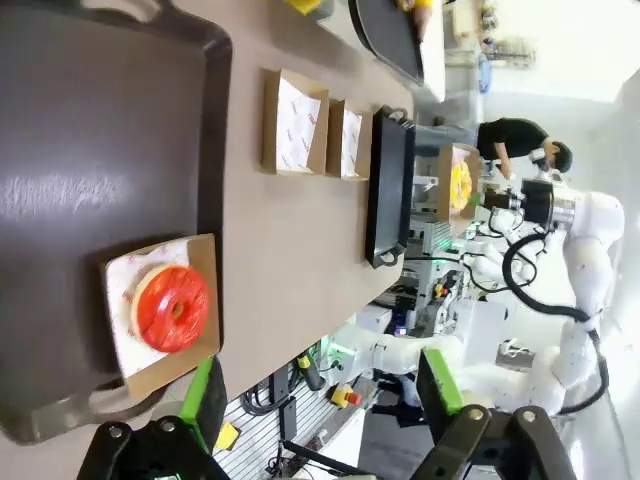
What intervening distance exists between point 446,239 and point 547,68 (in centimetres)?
283.5

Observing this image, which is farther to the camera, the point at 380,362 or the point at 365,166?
the point at 380,362

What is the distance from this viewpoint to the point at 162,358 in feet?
1.185

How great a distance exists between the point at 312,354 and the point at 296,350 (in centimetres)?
35.7

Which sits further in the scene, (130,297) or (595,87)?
(595,87)

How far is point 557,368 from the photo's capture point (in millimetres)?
644

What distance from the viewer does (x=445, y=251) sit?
2.651 meters

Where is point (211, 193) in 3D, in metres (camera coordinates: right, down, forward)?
(-0.120, -0.056, 0.387)

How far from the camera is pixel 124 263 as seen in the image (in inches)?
11.55

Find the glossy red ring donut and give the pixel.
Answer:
[172, 307]

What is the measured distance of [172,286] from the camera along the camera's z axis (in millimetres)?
331

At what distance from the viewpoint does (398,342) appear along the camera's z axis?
104.0 cm

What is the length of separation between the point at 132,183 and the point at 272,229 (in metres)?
0.243

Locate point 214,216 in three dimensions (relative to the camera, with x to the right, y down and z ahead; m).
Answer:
(-0.117, -0.031, 0.392)

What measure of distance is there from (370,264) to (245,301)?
1.391 ft

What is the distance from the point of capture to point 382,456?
329.6 cm

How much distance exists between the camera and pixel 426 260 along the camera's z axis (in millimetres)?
2387

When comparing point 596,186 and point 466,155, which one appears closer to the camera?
point 466,155
